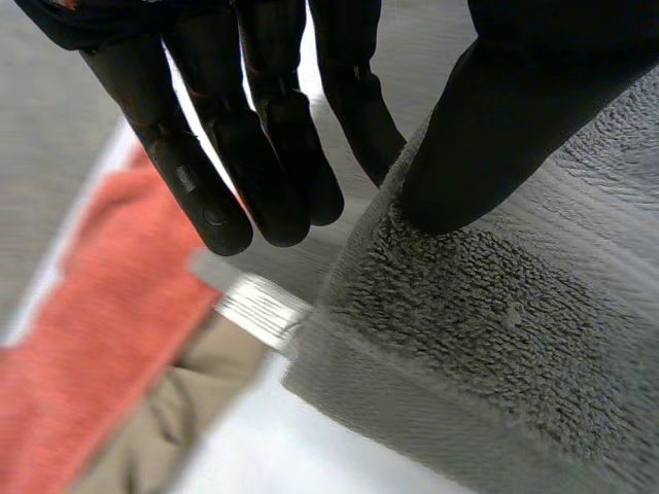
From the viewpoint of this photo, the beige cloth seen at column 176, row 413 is 26.8 cm away.
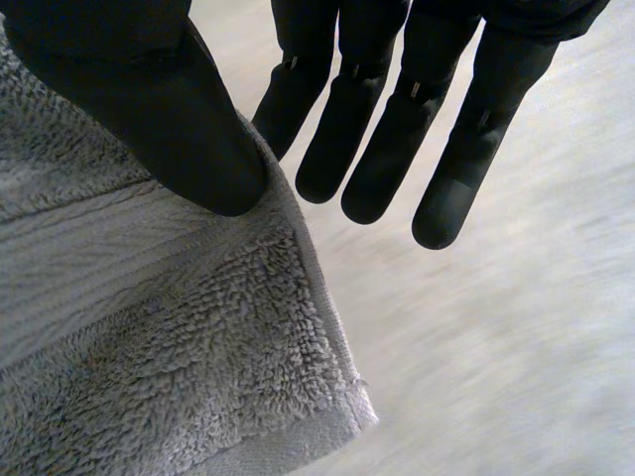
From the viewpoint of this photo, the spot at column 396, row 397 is 49.8 cm away.
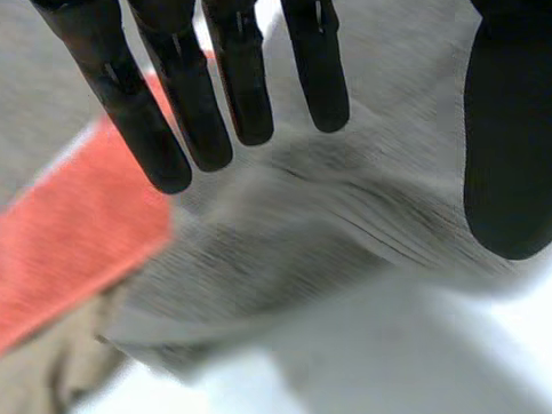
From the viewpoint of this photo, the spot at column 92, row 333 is 29.3 cm away.
